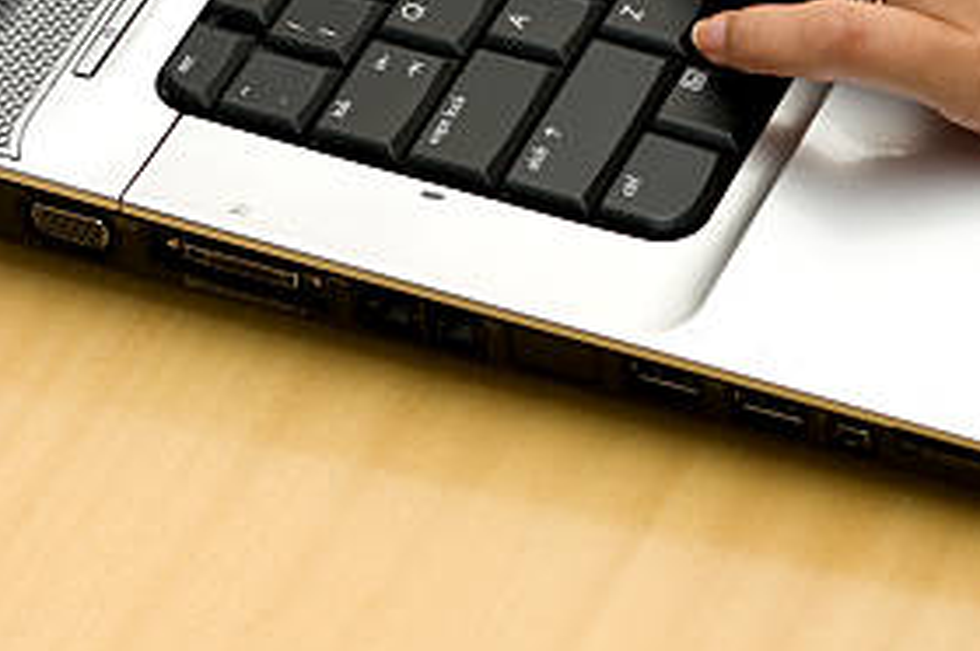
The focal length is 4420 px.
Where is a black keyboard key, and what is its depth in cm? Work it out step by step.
Location: (586, 124)
Opposite edges: (530, 197), (642, 50)
Span in the image = sqrt((642 - 530)^2 + (197 - 50)^2) = 185 px
Actual span ≈ 3.7 cm
Distance from the camera = focal length * actual span / span in the image = 4420 * 3.7 / 185 = 88.4 cm
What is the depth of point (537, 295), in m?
0.868
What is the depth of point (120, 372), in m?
0.904
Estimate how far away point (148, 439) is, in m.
0.892
